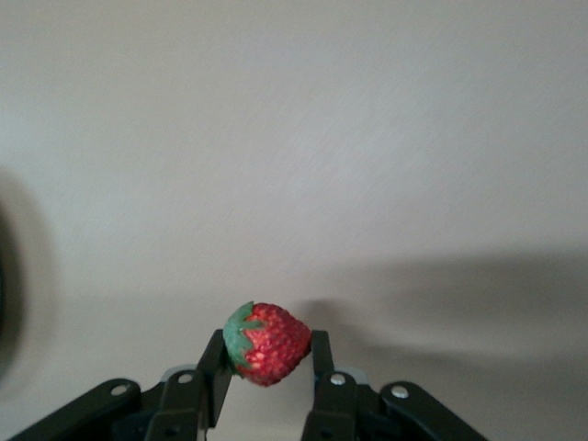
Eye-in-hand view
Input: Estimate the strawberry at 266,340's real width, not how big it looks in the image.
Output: 33 mm
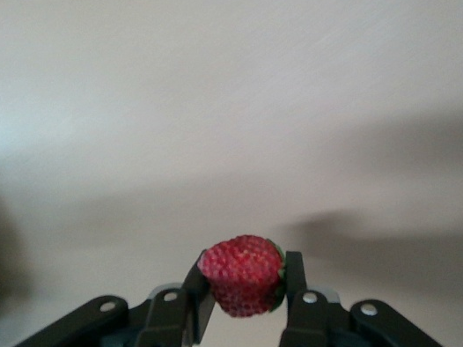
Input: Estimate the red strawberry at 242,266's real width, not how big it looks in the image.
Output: 30 mm
